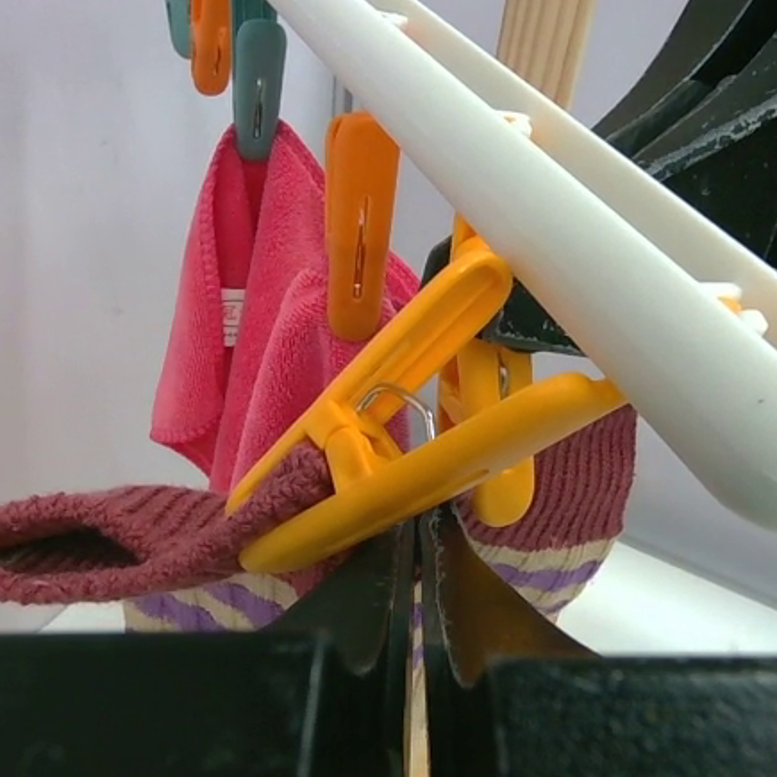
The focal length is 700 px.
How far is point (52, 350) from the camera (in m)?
0.454
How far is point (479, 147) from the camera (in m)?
0.095
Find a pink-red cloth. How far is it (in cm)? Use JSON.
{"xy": [247, 217], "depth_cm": 25.7}
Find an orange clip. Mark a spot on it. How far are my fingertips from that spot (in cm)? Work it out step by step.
Where the fingertips would meet: at (417, 514), depth: about 14.9 cm
Orange clip: at (361, 154), depth: about 16.5 cm
Forward = object depth - fingertip depth = 16.5 - 14.9 = 1.6 cm
Right of the fingertips: about -1.3 cm
Down from the fingertips: about -8.3 cm
Straight-line distance = sqrt(forward^2 + right^2 + down^2) = sqrt(1.6^2 + (-1.3)^2 + (-8.3)^2) = 8.6 cm
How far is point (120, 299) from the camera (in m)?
0.489
